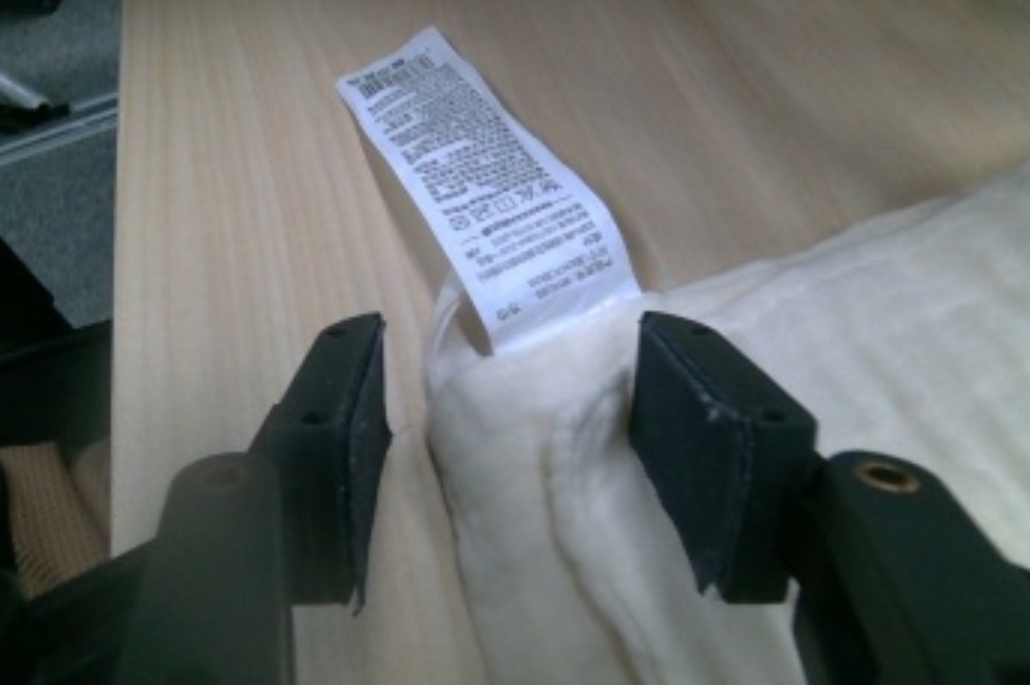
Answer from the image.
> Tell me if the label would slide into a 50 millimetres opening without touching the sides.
Yes
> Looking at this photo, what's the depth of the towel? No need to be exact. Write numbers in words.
One hundred eleven millimetres
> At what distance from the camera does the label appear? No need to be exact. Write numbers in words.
One hundred forty-one millimetres
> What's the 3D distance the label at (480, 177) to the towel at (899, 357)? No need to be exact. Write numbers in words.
Eighty-six millimetres
